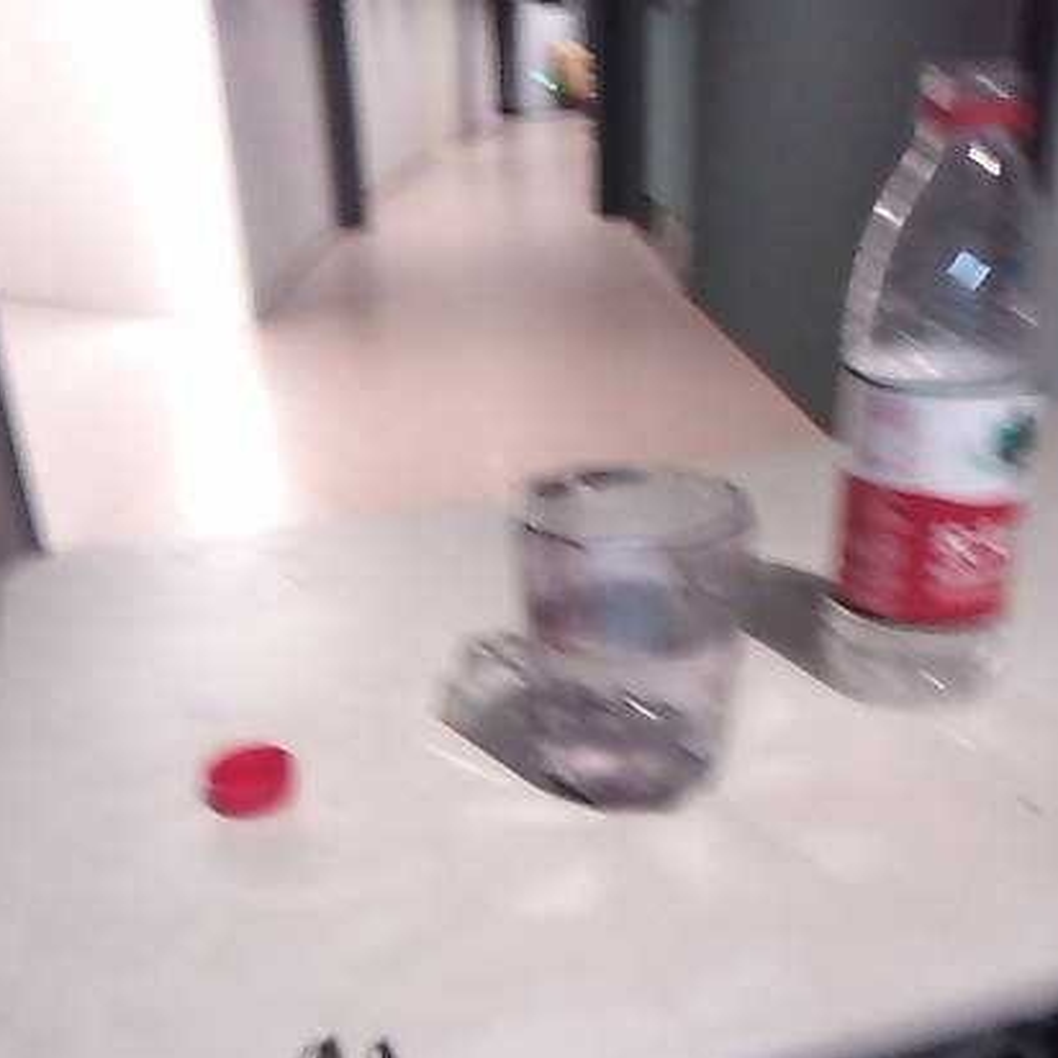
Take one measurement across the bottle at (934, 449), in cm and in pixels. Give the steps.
Physical size ≈ 22.8 cm
Endpoints: (918, 698), (961, 65)
Size in pixels = √((961 - 918)² + (698 - 65)²) = 634 px
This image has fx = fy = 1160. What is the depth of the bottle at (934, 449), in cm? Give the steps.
Distance from the camera = focal length · physical size / size in pixels = 1160 · 22.8 / 634 = 41.7 cm
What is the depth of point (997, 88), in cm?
38.9
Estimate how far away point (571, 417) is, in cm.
408.5
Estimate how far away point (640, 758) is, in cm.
40.9
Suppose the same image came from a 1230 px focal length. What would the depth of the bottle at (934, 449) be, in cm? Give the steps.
Distance from the camera = focal length · physical size / size in pixels = 1230 · 22.8 / 634 = 44.2 cm
